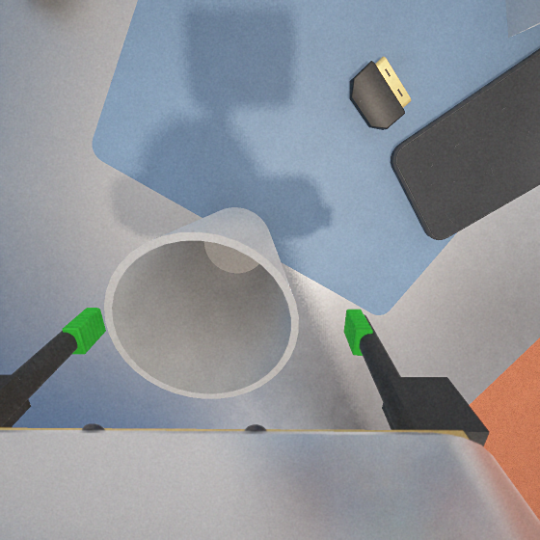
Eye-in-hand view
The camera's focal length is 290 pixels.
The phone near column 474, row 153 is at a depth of 7.3 inches.
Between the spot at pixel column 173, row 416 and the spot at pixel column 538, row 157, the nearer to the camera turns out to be the spot at pixel column 538, row 157.
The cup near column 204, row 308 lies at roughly 7.0 inches from the camera.
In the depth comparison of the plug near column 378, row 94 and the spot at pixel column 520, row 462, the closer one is the plug near column 378, row 94.
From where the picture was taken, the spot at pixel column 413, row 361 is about 10.2 inches away.
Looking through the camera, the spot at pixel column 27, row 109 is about 7.4 inches away.
